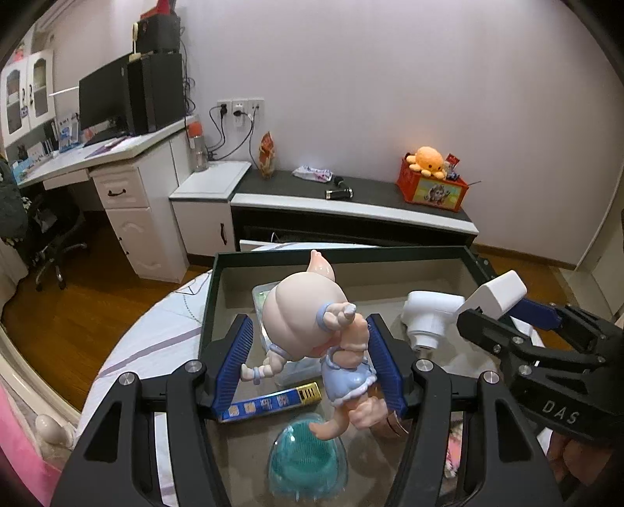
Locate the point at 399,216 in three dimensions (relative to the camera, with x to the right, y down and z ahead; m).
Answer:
(0.397, -0.171, 0.958)

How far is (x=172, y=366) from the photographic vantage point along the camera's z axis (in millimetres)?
175

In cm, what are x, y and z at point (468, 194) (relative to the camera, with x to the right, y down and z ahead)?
(101.1, -38.5, 121.0)

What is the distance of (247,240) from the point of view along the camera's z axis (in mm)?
1069

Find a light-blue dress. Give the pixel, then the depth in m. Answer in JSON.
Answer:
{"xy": [348, 381], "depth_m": 0.080}

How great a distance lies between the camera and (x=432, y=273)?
10.08 inches

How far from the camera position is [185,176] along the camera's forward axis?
3.419ft

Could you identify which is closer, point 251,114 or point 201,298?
point 201,298

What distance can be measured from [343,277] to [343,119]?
1.054m

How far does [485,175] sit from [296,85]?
1195mm

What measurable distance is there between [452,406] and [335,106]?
120.7 cm

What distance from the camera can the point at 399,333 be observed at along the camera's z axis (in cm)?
21.9

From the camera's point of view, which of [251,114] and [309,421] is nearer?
[309,421]

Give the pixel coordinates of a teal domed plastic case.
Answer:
(306, 466)

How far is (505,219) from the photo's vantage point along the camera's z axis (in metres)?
1.273

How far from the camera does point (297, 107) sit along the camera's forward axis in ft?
3.272

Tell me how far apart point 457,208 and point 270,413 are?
49.84 inches

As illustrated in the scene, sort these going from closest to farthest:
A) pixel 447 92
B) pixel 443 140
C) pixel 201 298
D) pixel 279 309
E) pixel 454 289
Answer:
pixel 279 309 < pixel 201 298 < pixel 454 289 < pixel 447 92 < pixel 443 140

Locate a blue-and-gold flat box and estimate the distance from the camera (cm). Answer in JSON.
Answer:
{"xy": [269, 402], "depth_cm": 14.9}

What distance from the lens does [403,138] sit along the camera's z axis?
105.7cm
